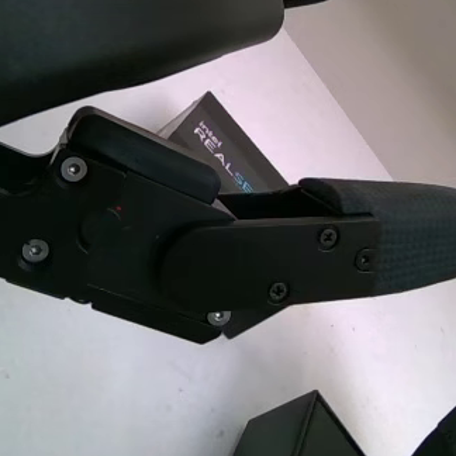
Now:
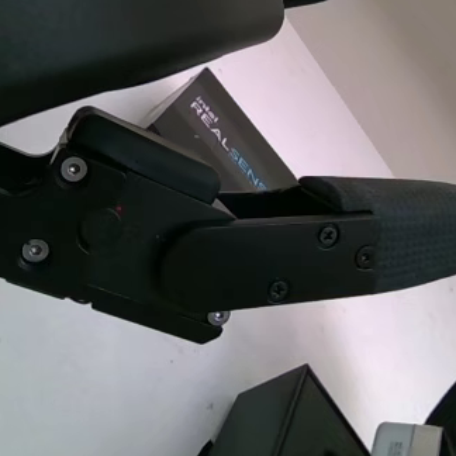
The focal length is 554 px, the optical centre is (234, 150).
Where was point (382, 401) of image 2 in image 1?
[392, 422]
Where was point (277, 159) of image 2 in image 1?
[280, 179]
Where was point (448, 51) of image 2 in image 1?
[450, 62]
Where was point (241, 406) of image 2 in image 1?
[251, 433]
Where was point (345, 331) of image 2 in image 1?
[355, 351]
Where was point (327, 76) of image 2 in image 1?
[329, 90]
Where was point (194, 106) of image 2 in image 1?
[198, 131]
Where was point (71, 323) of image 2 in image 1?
[79, 355]
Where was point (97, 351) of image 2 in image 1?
[106, 383]
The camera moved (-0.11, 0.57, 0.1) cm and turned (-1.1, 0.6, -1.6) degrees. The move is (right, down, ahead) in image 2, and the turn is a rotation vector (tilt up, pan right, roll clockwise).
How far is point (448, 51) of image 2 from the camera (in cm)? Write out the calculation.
In image 1: (450, 62)
Lens distortion: small
With the camera's turn undone = (450, 62) rotated by (1.1, -0.6, 1.6) degrees = (447, 57)
Disparity in y = 57 - 51 = 6 px, too small to triangulate
Depth by eye: about 53.2 cm
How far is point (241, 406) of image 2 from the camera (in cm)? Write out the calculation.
In image 1: (251, 433)
Lens distortion: small
With the camera's turn undone = (251, 433) rotated by (1.1, -0.6, 1.6) degrees = (237, 420)
Disparity in y = 420 - 406 = 14 px
Pixels from centre = 420 - 150 = 270 px
Depth = (focal length * move down - pixels from centre * move ahead) / disparity = (554 * 0.57 - 270 * 0.1) / 14 = (315.78 - 27) / 14 = 288.78 / 14 = 20.6 cm
